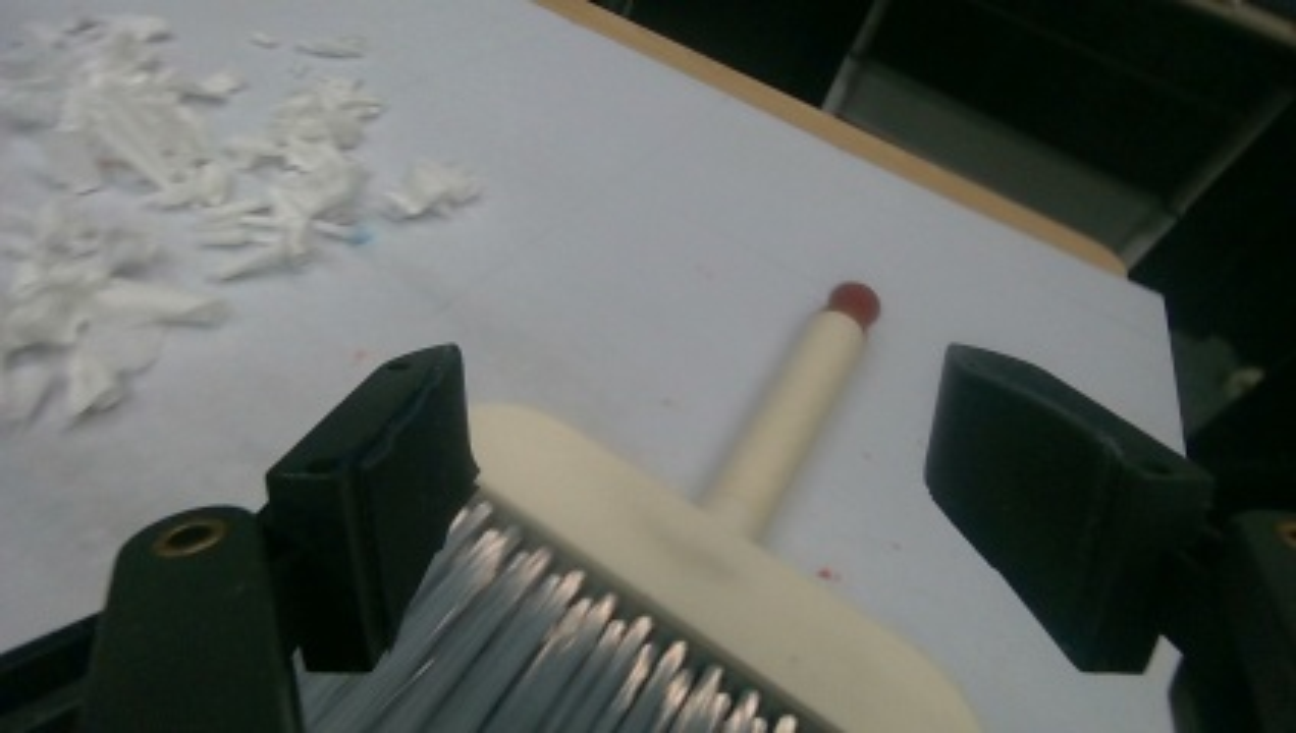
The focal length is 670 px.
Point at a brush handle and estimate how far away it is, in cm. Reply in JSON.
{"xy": [774, 441], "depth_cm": 22.8}
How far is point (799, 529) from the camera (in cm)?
20.7
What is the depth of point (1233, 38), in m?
1.203
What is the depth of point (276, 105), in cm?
29.2
